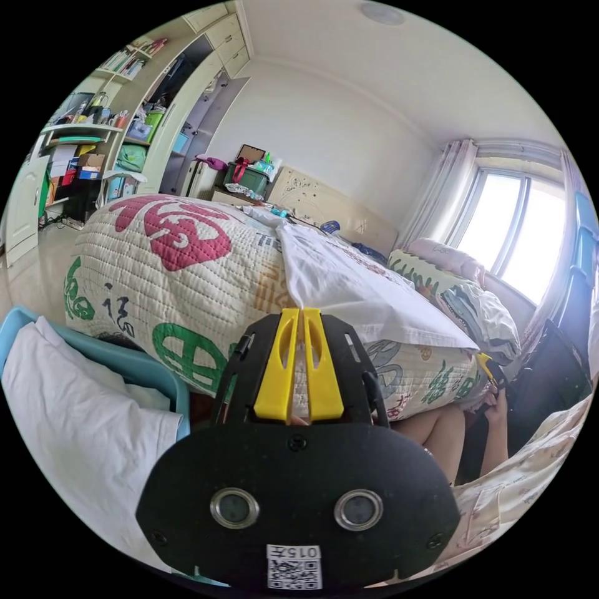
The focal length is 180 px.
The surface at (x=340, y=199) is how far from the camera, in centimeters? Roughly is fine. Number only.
422
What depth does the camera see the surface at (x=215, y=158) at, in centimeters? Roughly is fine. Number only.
292
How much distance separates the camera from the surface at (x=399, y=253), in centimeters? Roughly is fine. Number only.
302
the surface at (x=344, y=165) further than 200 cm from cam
Yes.
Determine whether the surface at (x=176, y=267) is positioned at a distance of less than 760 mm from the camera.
Yes.
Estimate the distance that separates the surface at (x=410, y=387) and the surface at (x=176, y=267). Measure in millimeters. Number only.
856
